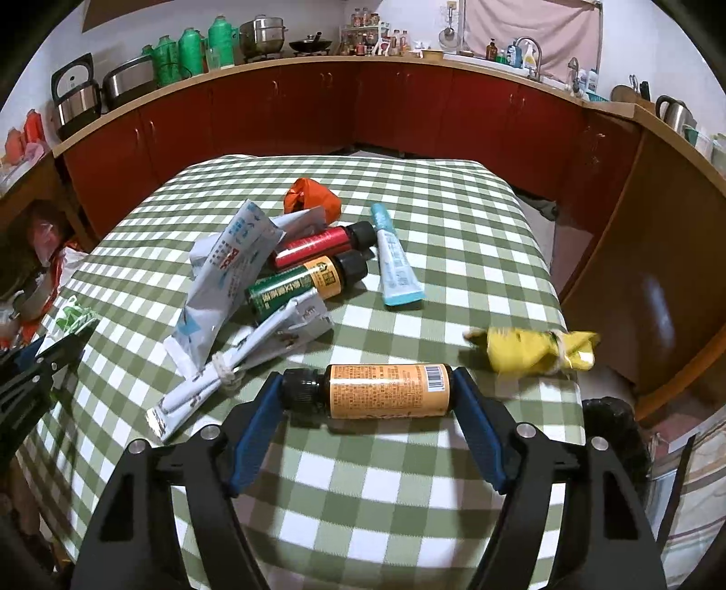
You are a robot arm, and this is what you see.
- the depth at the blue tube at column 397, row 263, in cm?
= 17.0
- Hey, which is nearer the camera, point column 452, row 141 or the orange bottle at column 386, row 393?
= orange bottle at column 386, row 393
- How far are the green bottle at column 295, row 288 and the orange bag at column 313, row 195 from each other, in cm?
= 7.5
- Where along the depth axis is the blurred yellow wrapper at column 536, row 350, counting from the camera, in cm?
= 11.1
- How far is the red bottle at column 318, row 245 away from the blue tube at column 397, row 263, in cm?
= 5.0
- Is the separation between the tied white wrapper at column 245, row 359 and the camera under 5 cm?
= no
